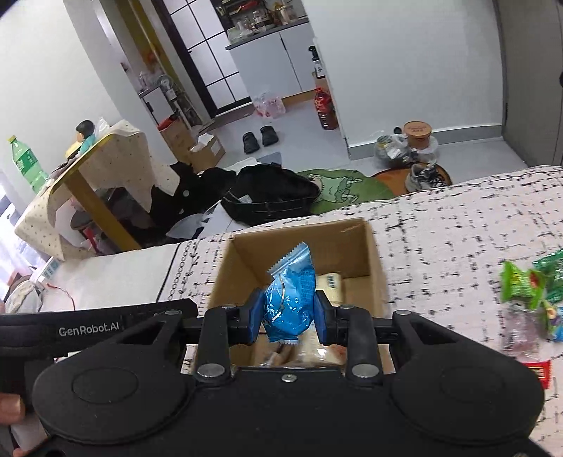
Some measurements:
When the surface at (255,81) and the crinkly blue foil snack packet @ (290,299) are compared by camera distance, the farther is the surface at (255,81).
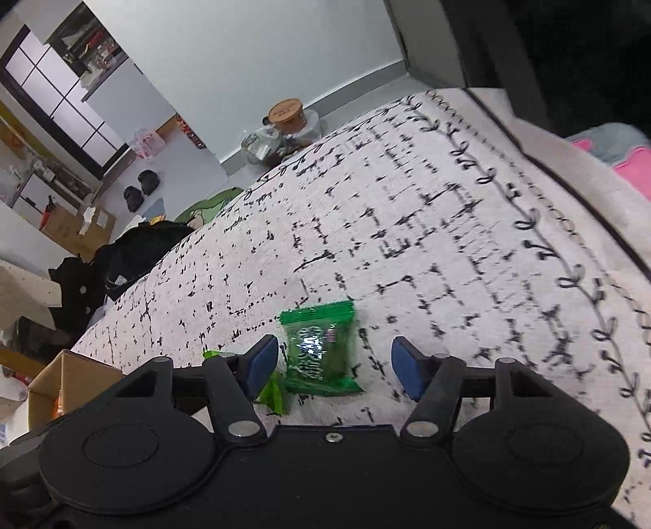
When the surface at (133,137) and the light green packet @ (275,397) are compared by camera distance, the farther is the surface at (133,137).
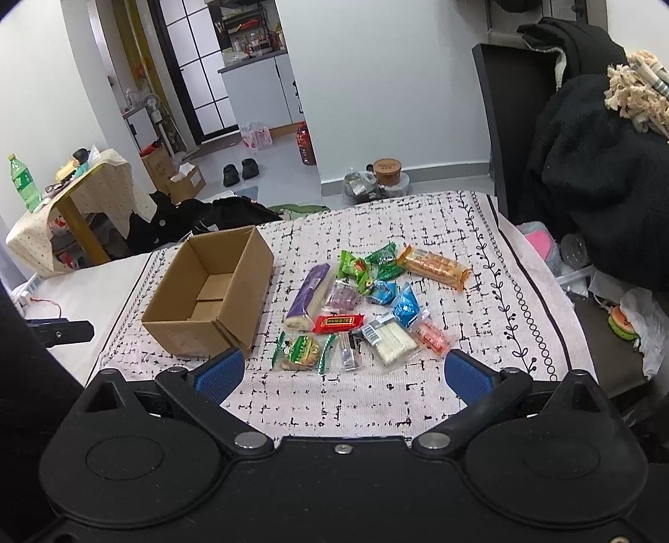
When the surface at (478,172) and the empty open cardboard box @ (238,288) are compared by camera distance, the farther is the surface at (478,172).
